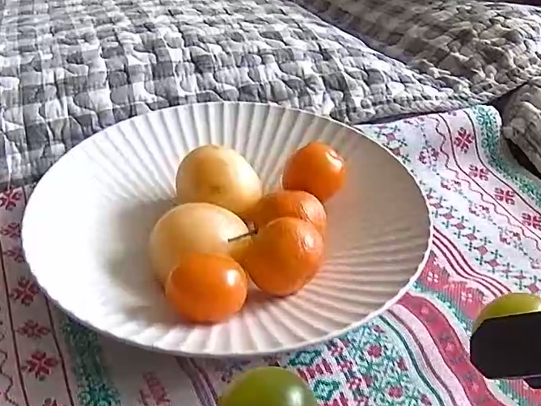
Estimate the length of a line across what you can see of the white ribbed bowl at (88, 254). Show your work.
Actual size ≈ 20.5 cm
Opposite edges: (22, 227), (432, 234)
Apparent size = sqrt((432 - 22)^2 + (234 - 227)^2) = 410 px
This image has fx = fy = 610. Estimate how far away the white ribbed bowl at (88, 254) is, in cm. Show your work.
Distance from the camera = focal length * actual size / apparent size = 610 * 20.5 / 410 = 30.5 cm
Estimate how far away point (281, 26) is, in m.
0.453
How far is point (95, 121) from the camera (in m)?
0.375
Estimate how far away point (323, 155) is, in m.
0.321
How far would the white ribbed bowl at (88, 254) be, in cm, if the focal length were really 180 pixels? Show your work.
Distance from the camera = focal length * actual size / apparent size = 180 * 20.5 / 410 = 9.0 cm
